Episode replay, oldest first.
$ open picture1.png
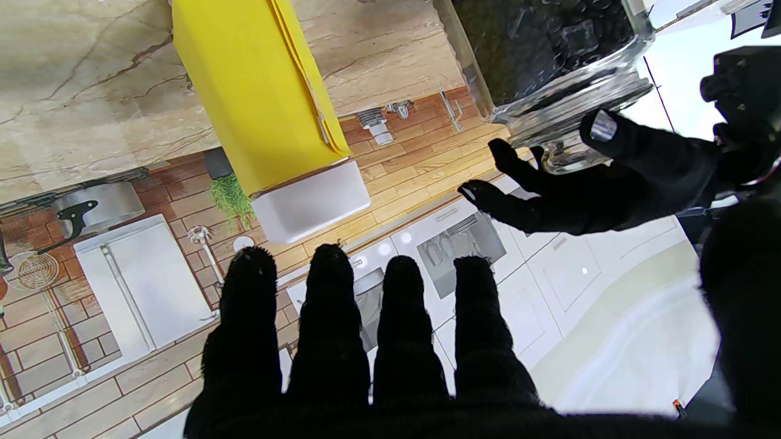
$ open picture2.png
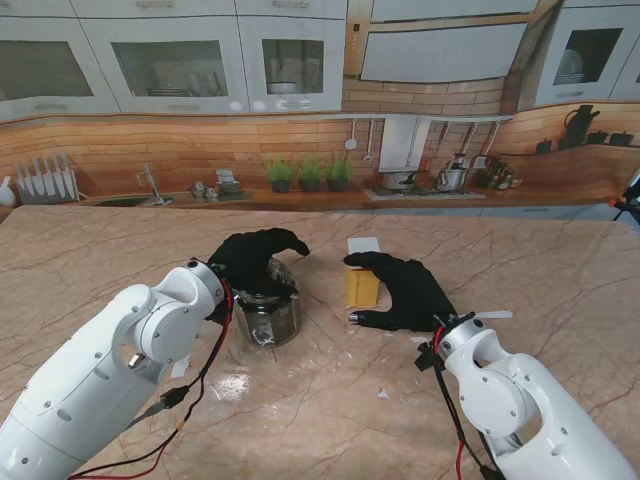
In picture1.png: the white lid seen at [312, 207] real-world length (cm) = 6.8
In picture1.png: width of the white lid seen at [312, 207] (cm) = 3.1
